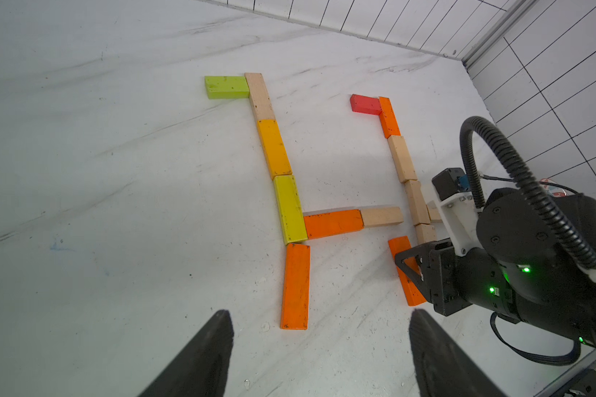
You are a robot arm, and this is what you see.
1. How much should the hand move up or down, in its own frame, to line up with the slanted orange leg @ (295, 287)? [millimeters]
145 down
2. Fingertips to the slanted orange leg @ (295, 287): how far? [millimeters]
205
